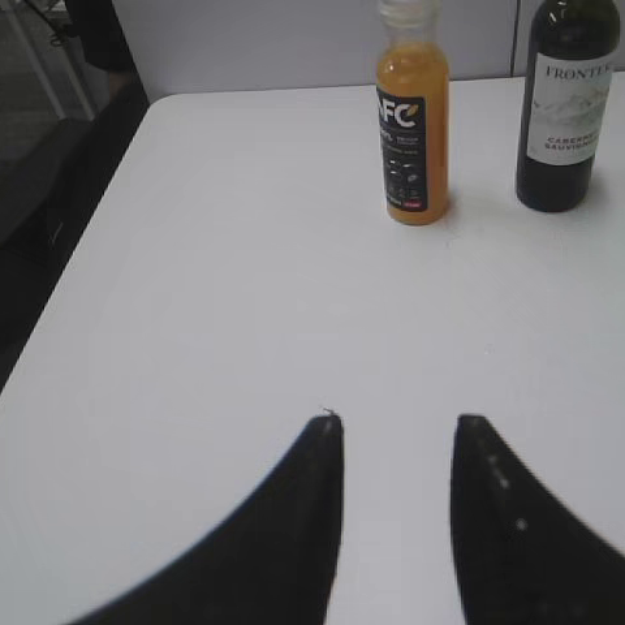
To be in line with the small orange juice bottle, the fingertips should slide 0.015 metres to the right.
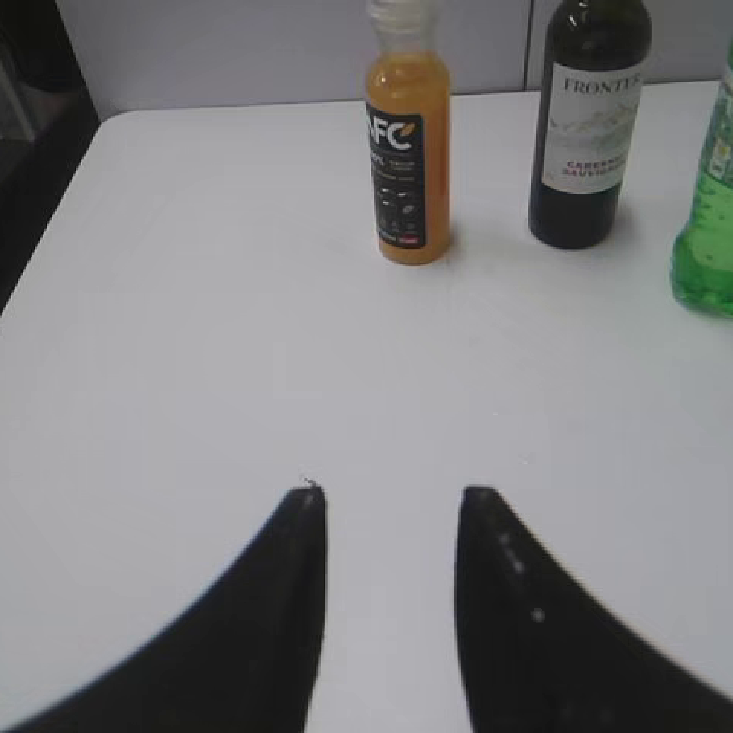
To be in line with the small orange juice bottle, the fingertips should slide 0.015 metres to the right.
